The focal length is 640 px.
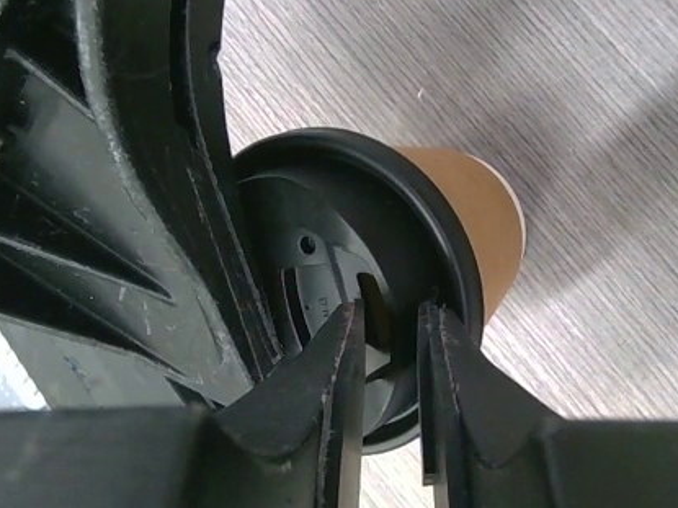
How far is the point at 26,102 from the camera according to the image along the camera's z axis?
0.121 m

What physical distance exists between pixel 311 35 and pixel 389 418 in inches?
6.48

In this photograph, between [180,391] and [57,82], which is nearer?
[57,82]

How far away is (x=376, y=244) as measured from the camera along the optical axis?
0.472 feet

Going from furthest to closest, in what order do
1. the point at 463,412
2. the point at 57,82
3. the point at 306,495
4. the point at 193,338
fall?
the point at 193,338 > the point at 57,82 > the point at 463,412 > the point at 306,495

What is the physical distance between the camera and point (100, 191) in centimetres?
13.0

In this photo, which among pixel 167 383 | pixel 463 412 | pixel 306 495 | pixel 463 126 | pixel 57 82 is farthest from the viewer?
pixel 167 383

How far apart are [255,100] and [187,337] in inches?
6.12

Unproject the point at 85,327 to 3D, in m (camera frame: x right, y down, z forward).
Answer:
(-0.058, 0.017, 0.154)

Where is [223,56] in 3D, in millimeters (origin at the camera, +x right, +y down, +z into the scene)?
(-50, -87, 286)

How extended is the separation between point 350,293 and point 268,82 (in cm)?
15.4

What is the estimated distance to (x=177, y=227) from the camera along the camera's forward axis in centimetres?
12.8

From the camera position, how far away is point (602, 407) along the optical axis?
229mm

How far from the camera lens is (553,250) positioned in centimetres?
22.5

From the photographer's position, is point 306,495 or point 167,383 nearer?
point 306,495

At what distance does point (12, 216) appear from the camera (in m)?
0.133

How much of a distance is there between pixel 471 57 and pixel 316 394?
168mm

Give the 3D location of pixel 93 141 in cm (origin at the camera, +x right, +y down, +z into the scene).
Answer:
(-4.5, -2.1, 12.2)

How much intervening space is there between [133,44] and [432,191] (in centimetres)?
7.3

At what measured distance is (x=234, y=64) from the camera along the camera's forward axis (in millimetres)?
284

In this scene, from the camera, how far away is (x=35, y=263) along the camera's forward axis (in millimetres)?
148

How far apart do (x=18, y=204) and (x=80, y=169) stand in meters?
0.017

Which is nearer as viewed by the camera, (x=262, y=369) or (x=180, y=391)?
(x=262, y=369)
